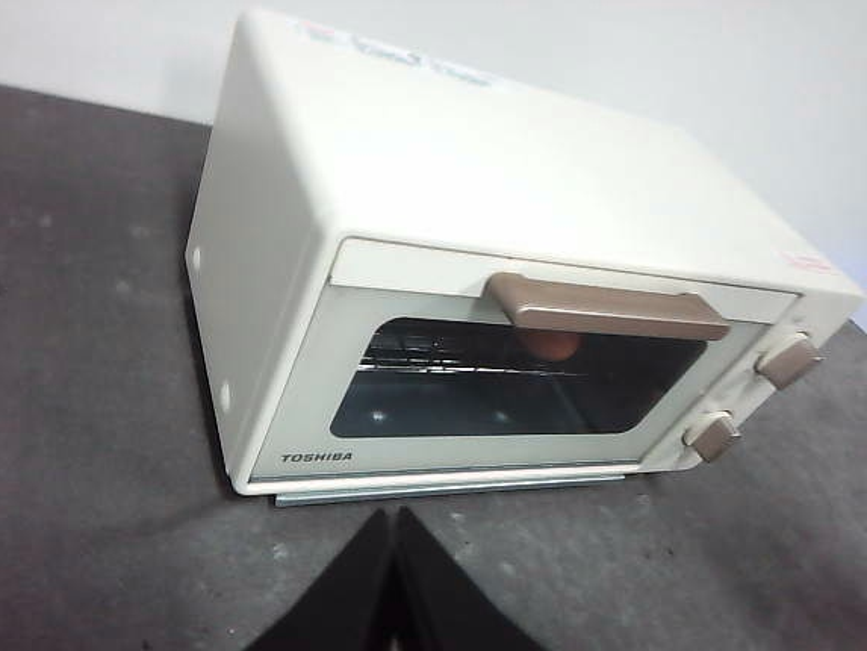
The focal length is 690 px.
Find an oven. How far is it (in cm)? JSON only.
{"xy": [504, 179], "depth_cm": 34.1}
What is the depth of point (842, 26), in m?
0.75
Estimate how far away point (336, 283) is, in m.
0.28
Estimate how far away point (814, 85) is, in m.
0.80
